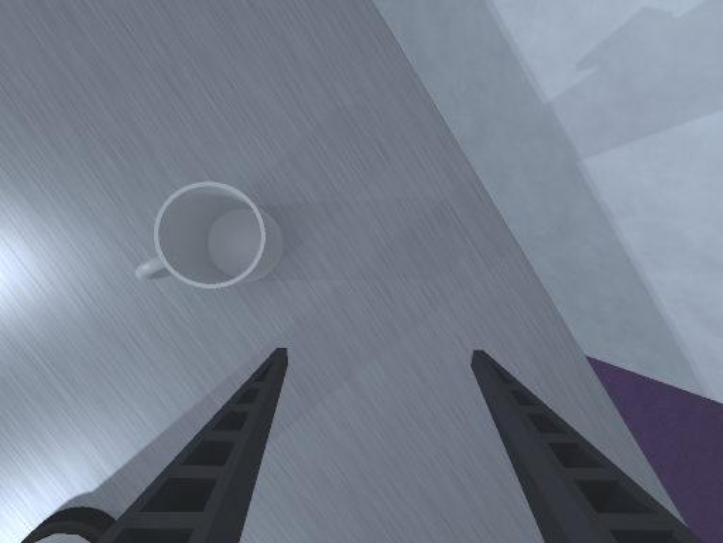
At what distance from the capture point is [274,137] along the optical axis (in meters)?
0.314

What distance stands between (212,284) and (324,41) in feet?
0.900

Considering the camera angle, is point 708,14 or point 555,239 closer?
point 708,14

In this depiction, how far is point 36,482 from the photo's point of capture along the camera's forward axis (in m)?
0.297

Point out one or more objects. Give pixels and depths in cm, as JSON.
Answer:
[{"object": "mug", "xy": [212, 238], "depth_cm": 30.6}]

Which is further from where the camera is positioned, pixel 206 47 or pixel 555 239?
pixel 555 239

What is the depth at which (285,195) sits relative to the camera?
31.7cm

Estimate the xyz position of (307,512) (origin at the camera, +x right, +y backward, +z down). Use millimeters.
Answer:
(-58, -328, 257)

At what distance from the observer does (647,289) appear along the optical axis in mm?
528

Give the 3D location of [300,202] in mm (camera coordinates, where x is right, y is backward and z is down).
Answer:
(-64, -319, -71)

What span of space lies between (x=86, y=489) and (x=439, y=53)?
859 mm

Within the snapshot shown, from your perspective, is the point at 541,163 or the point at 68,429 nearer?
the point at 68,429

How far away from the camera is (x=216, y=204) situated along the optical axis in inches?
10.66

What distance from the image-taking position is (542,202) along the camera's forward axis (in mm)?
624

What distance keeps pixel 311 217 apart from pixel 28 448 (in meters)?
0.352

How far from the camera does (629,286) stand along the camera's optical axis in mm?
558

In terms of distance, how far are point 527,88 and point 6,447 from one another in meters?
0.800

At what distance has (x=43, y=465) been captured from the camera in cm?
29.7
